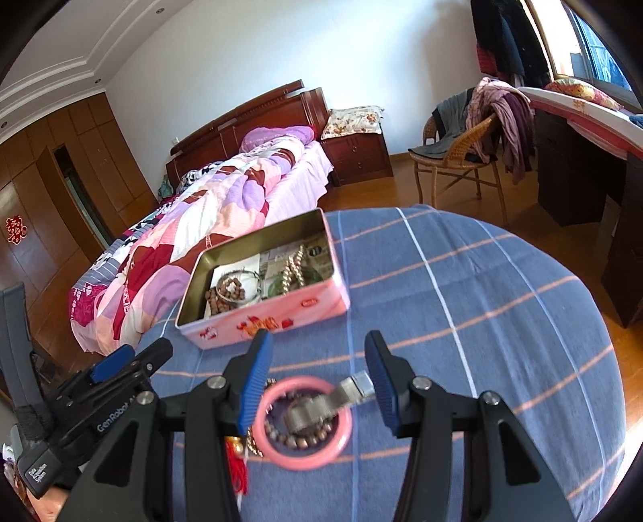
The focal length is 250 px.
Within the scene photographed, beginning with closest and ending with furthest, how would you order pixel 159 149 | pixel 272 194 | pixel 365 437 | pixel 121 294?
1. pixel 365 437
2. pixel 121 294
3. pixel 272 194
4. pixel 159 149

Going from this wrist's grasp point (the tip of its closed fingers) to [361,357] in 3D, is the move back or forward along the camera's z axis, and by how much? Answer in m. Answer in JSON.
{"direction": "forward", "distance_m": 0.071}

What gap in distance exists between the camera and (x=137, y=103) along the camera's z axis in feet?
6.639

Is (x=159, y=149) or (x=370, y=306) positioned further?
(x=159, y=149)

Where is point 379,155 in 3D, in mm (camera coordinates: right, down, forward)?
(549, -995, 1844)

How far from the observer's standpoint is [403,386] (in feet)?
0.239

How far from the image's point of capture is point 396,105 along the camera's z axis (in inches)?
70.88

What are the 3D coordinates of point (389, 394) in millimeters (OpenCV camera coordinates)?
(25, 40, 73)

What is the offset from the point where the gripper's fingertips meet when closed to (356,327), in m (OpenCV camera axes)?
(0.039, 0.013, 0.096)

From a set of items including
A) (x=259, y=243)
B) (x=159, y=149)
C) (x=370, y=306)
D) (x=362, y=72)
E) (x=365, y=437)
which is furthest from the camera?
(x=159, y=149)

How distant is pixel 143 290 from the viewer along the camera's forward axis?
1.936 ft

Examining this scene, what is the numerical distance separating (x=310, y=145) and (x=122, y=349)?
77.60 inches

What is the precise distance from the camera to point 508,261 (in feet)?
0.640

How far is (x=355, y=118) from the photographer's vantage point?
1.724 m

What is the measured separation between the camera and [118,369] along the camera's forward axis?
16.4cm

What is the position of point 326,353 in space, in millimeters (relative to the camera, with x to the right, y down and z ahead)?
(12, 72, 216)

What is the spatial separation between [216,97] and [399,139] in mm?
1975

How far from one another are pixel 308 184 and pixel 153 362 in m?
1.484

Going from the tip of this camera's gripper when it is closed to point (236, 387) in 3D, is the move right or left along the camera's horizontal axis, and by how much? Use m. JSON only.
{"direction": "left", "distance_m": 0.028}

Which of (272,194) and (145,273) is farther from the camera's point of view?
(272,194)

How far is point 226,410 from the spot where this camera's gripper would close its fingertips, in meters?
0.069

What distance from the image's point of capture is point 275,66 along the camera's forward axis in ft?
5.628

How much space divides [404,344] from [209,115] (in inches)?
116.01

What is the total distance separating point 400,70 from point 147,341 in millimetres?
2532

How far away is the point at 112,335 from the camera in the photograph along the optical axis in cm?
66.8

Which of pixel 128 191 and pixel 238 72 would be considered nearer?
pixel 238 72

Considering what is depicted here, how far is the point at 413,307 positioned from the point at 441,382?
3.14 inches
